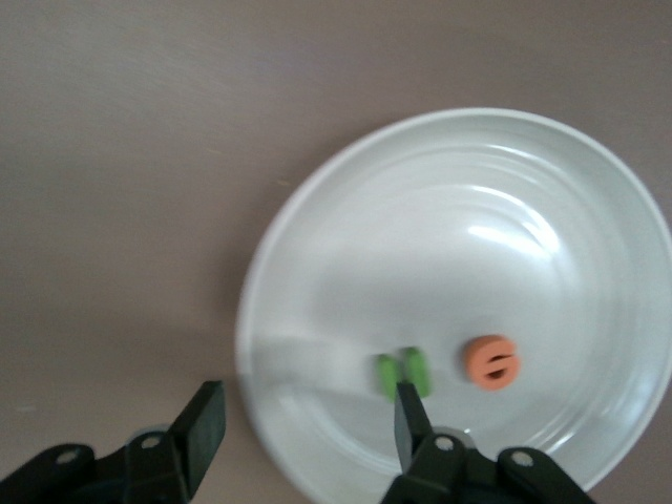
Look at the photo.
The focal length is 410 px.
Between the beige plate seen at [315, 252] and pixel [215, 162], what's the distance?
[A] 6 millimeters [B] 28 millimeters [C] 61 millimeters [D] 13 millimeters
C
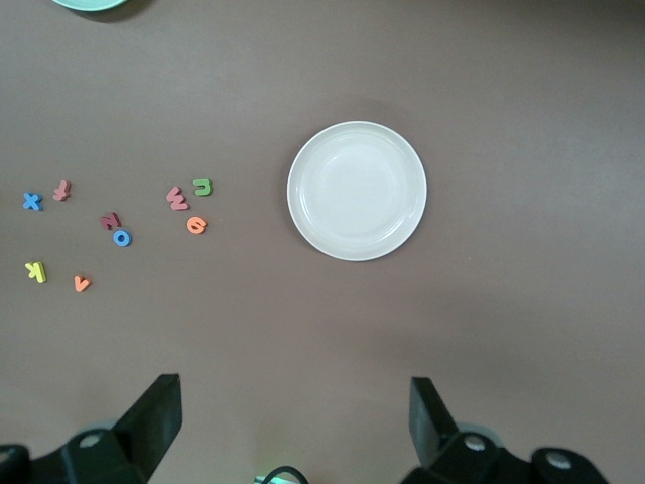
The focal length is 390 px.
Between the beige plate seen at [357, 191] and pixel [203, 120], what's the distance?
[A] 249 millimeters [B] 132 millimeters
A
